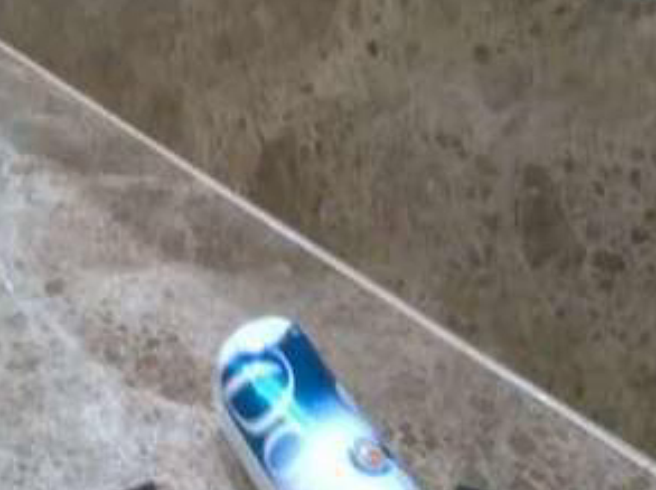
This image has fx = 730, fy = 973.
Prompt: How far away does the white-and-blue tube at (334, 459) sit from the point where this was shot?
Response: Approx. 21.9cm.

Prompt: Find the distance between the point at (86, 155) and the camera.
Response: Approx. 39.7cm.

Prompt: How far into the scene is the point at (83, 66), counting from the camera?
Response: Approx. 42.7cm.

Prompt: How far does the point at (34, 59) lie from the point of view of this shot?
Response: Approx. 46.3cm.

Prompt: How far does the white-and-blue tube at (334, 459) sit from the point at (289, 229)?
Response: Approx. 14.6cm.

